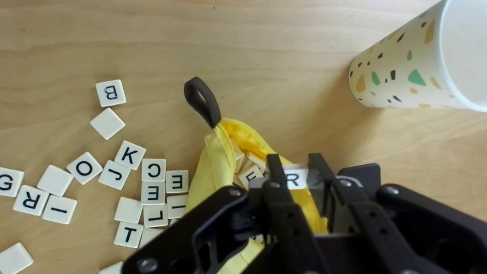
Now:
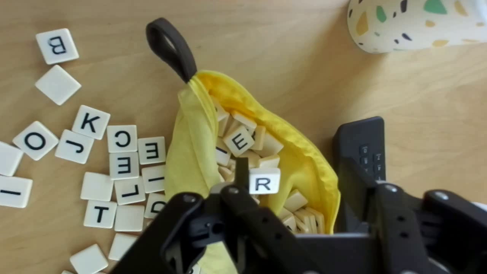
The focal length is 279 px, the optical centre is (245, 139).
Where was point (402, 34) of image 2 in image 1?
[393, 96]
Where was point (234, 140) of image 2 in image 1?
[248, 177]
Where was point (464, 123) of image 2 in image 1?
[457, 172]
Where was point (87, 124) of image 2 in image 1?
[127, 156]
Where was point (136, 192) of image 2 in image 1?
[160, 217]
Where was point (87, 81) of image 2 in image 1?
[130, 121]
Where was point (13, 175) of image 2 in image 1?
[63, 195]
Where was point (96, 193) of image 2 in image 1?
[127, 216]
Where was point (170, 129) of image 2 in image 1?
[194, 164]
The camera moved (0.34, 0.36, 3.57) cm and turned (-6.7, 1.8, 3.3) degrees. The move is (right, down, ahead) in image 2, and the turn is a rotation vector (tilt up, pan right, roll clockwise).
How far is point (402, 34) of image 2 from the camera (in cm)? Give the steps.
Same point in image 1: (393, 96)
Lens distortion: small
Corrected for the turn = (393, 96) rotated by (6.7, -1.8, -3.3) degrees = (382, 54)
Parallax in x = 382 - 402 = -20 px
Pixels from centre = 382 - 245 = 137 px
Depth = (focal length * move right - pixels from centre * move ahead) / parallax = (279 * 0.34 - 137 * 3.57) / (-20) = (94.86 - 489.09) / (-20) = -394.23 / (-20) = 19.7 cm
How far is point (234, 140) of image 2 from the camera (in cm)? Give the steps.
Same point in image 1: (248, 177)
Lens distortion: small
Corrected for the turn = (248, 177) rotated by (6.7, -1.8, -3.3) degrees = (240, 144)
Parallax in x = 240 - 234 = 6 px, too small to triangulate
Depth: about 20.4 cm
